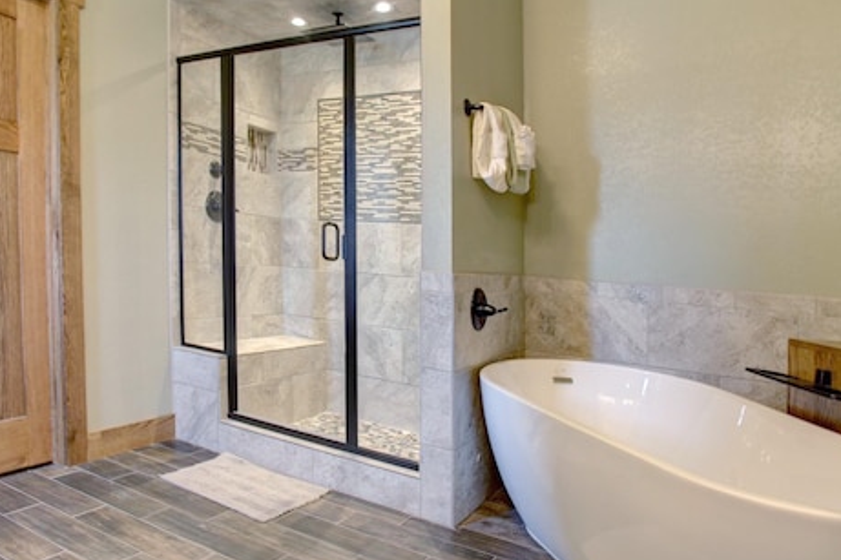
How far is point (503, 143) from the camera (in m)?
2.236
